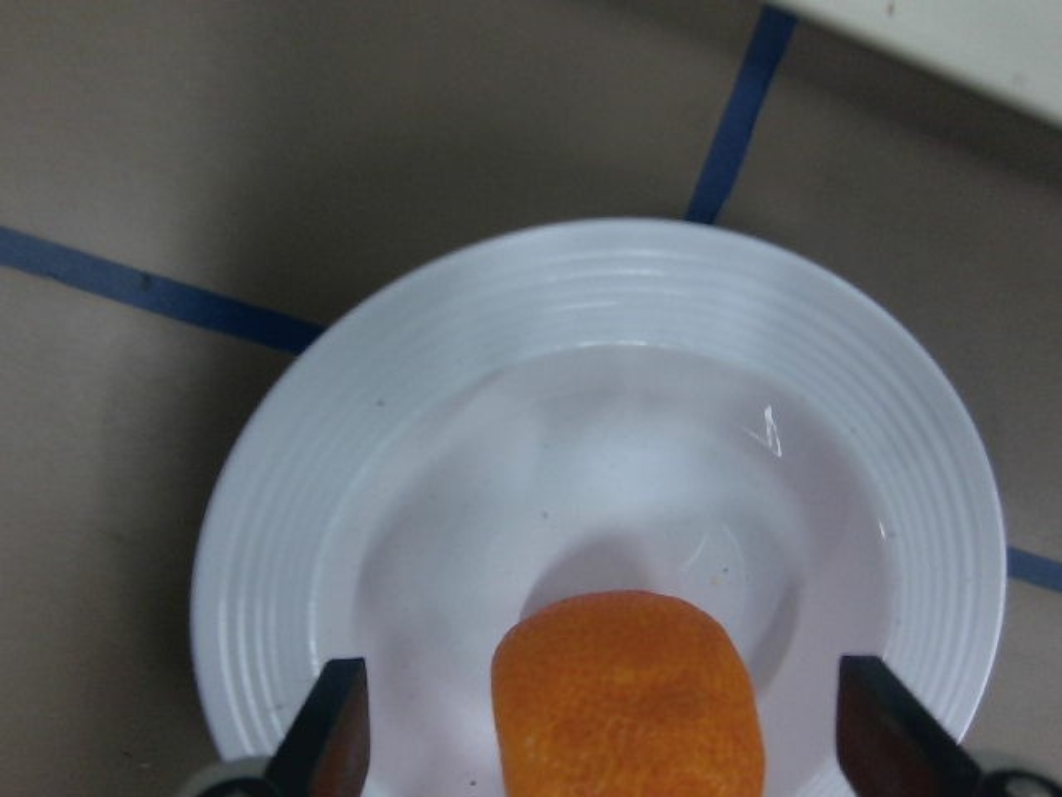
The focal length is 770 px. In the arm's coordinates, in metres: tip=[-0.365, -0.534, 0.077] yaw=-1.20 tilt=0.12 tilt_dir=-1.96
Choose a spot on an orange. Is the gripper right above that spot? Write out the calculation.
Orange: at (633, 698)
Going straight down, the gripper lands at: (573, 602)
Offset right in the image ≈ 0.011 m
Offset up in the image ≈ -0.014 m
Image right, in the arm's axes = (cos(yaw), sin(yaw)) = (cos(-1.20), sin(-1.20)) = (0.362, -0.932)
Image up, in the arm's axes = (-sin(yaw), cos(yaw)) = (0.932, 0.362)
Move = offset right * image right + offset up * image up = 0.011 * (0.362, -0.932) + (-0.014) * (0.932, 0.362) = (-0.009, -0.015) m
Goal = tip + move = (-0.365, -0.534) + (-0.009, -0.015) = (-0.374, -0.549) m
Distance to move = sqrt((-0.009)^2 + (-0.015)^2) = 0.017 m
Lined up (within 0.02 m)? 0.017 < 0.02, so yes
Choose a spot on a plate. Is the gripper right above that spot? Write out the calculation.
Plate: at (581, 268)
Going straight down, the gripper lands at: (573, 602)
Offset right in the image ≈ 0.003 m
Offset up in the image ≈ 0.083 m
Image right, in the arm's axes = (cos(yaw), sin(yaw)) = (cos(-1.20), sin(-1.20)) = (0.362, -0.932)
Image up, in the arm's axes = (-sin(yaw), cos(yaw)) = (0.932, 0.362)
Move = offset right * image right + offset up * image up = 0.003 * (0.362, -0.932) + 0.083 * (0.932, 0.362) = (0.078, 0.027) m
Goal = tip + move = (-0.365, -0.534) + (0.078, 0.027) = (-0.287, -0.507) m
Distance to move = sqrt(0.078^2 + 0.027^2) = 0.083 m
Lined up (within 0.02 m)? 0.083 >= 0.02, so no
